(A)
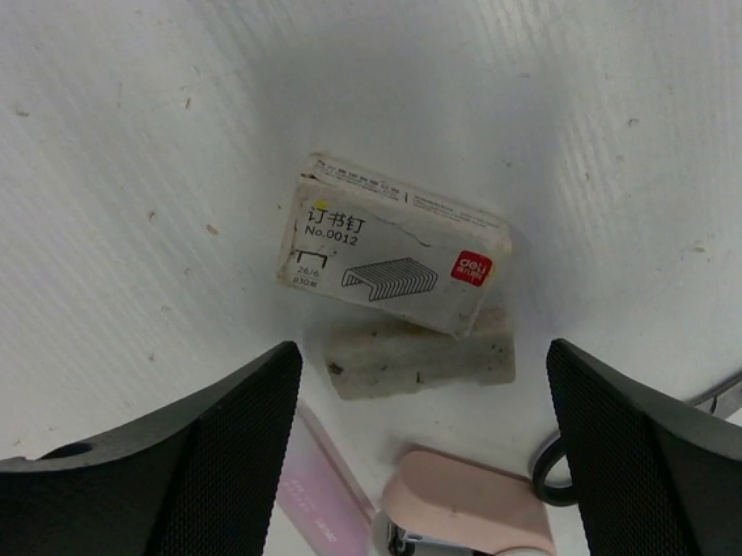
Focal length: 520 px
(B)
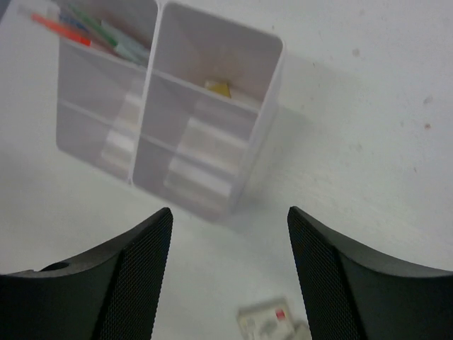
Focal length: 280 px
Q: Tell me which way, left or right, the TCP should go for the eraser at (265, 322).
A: right
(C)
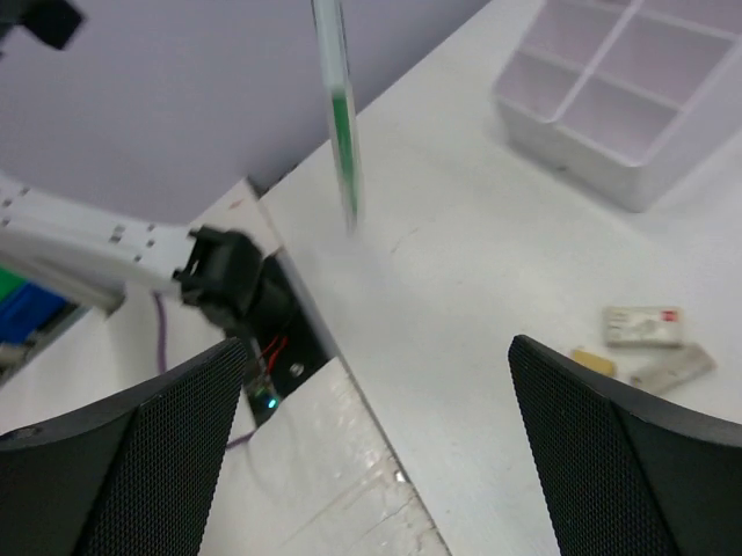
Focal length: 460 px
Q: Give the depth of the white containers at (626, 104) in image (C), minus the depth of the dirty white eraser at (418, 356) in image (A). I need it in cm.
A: 24.1
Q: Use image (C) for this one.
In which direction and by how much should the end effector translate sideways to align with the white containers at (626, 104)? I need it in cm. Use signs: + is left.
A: -21.4
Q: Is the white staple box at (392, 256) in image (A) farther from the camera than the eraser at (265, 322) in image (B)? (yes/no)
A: no
